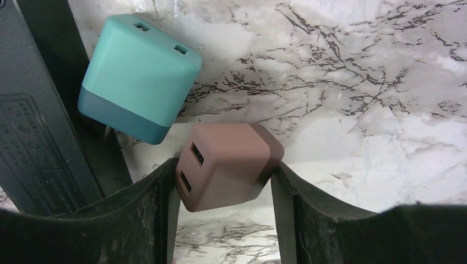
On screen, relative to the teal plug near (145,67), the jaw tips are lower.
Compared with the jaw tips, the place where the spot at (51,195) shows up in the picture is lower.
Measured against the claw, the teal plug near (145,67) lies left.
